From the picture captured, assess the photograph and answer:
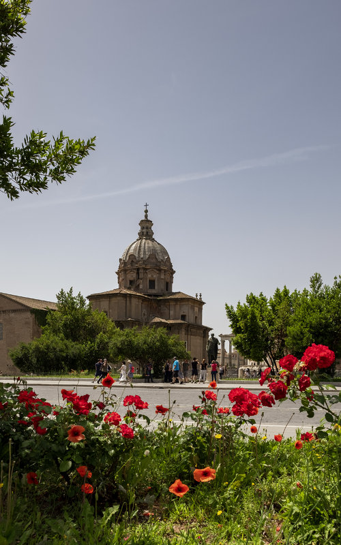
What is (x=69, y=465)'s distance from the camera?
3578mm

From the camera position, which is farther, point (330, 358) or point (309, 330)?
point (309, 330)

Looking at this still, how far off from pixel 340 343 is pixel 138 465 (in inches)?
1123

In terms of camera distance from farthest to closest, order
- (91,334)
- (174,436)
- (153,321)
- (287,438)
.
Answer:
(153,321)
(91,334)
(287,438)
(174,436)

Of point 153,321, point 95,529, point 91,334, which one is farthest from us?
point 153,321

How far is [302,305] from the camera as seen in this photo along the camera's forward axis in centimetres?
2966

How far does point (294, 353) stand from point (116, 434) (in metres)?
27.6

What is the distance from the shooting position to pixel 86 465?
401 cm

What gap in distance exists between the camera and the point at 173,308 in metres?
62.0

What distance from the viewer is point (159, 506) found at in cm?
424

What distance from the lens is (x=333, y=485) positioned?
12.1 feet

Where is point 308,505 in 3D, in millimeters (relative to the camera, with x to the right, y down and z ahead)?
(1111, 1874, 3627)

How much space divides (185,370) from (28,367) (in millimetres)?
16608

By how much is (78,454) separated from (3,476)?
728mm

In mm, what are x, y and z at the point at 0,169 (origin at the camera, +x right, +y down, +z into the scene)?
(-2158, -1311, 5719)

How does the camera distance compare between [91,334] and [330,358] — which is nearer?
[330,358]

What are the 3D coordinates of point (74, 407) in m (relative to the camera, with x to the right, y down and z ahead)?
(-0.86, 1.21, 4.04)

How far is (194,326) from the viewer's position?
61.1 meters

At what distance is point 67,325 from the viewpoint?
44.5m

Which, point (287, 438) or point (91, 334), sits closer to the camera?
point (287, 438)

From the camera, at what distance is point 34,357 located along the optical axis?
39.9 m

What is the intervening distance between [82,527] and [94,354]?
123ft

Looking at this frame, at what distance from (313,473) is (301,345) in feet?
82.8
